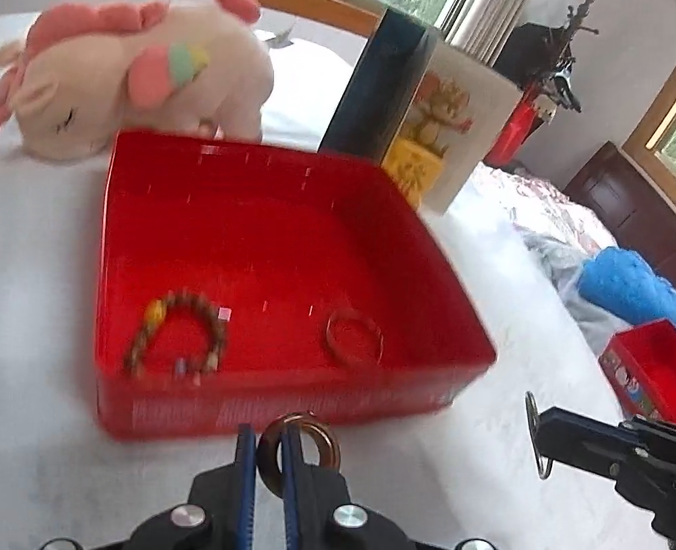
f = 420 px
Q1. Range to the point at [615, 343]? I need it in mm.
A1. about 593 mm

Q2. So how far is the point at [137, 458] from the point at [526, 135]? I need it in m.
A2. about 2.590 m

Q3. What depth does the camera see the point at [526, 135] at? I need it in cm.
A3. about 223.2 cm

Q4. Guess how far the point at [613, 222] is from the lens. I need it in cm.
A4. about 223.6 cm

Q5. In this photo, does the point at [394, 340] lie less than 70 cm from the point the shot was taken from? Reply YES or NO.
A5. YES

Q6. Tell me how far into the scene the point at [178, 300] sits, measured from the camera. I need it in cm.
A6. about 26.4 cm

